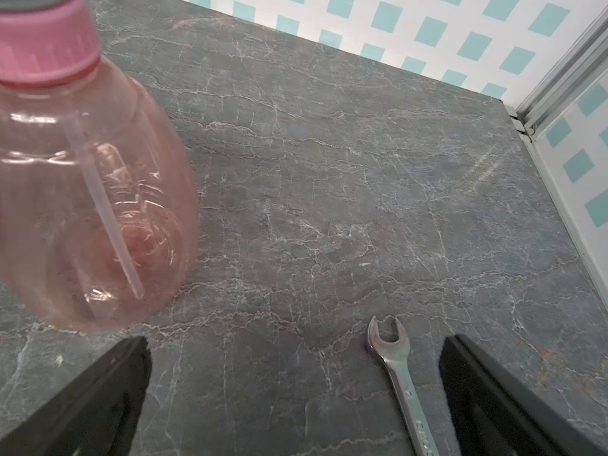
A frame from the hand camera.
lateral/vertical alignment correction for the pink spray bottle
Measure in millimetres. Left 67 mm, then up 47 mm.
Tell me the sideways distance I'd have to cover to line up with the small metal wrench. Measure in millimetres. Right 56 mm.
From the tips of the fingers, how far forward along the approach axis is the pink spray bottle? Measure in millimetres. About 21 mm.
